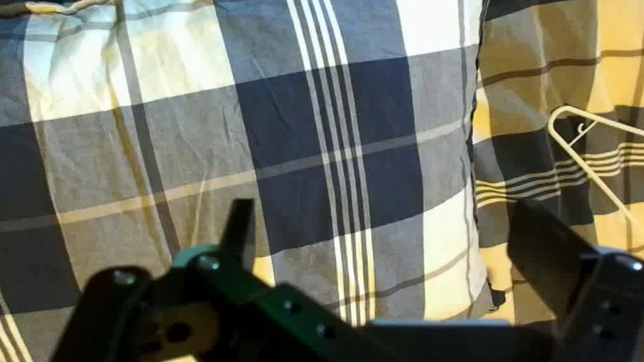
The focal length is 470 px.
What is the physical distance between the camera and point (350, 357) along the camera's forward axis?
0.077 m

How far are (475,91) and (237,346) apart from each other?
41.2 cm

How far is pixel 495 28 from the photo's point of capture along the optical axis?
1.820 ft

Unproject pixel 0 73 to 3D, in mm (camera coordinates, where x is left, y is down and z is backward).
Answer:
(241, -81, -339)

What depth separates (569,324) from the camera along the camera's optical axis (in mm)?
92

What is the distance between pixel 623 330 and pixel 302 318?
0.057m

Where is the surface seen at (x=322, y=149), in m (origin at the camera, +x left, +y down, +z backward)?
(0.000, -0.027, -0.406)

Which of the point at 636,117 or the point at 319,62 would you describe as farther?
the point at 636,117

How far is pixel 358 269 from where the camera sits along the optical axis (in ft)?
1.452

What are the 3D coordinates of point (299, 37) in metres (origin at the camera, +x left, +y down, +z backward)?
(0.019, -0.120, -0.391)

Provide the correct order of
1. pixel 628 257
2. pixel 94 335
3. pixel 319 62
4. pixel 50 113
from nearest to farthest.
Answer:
pixel 94 335 < pixel 628 257 < pixel 50 113 < pixel 319 62

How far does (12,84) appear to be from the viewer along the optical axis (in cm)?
33.9

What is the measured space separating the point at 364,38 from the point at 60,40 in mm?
247

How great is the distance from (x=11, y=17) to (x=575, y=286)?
0.442m

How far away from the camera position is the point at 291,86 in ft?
1.285

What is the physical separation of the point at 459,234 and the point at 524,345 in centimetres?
39.2

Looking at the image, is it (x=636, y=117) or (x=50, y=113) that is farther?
(x=636, y=117)

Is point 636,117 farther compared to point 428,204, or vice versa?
point 636,117

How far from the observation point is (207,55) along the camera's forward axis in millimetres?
376

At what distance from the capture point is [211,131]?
14.73 inches

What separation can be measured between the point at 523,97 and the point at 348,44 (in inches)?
11.16

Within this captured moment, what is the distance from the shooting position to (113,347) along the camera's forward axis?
0.085m

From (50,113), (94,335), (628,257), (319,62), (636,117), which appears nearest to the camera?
(94,335)
